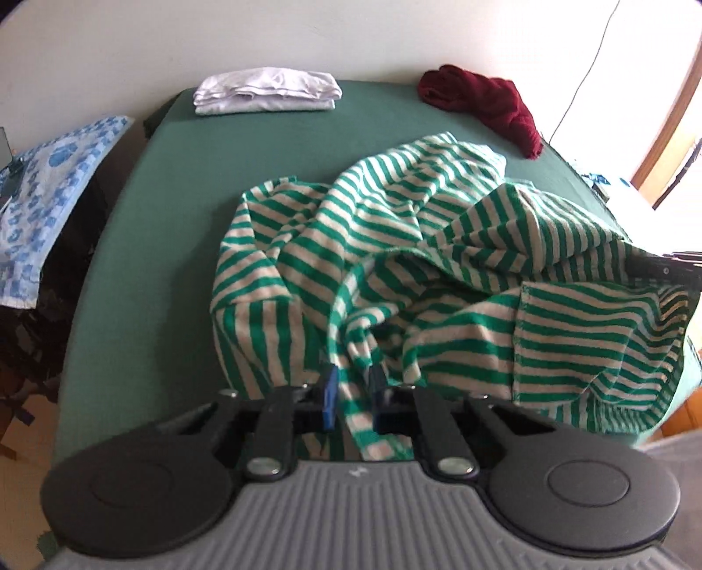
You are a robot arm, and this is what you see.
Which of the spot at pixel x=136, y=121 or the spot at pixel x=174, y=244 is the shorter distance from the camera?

the spot at pixel x=174, y=244

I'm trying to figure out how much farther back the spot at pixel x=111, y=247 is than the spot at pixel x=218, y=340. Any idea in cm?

6.0 cm

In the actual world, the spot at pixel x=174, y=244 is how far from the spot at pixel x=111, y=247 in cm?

8.1 cm

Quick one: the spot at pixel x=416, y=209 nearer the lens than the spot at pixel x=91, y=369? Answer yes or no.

no

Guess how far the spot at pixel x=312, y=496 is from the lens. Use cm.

5.3 cm

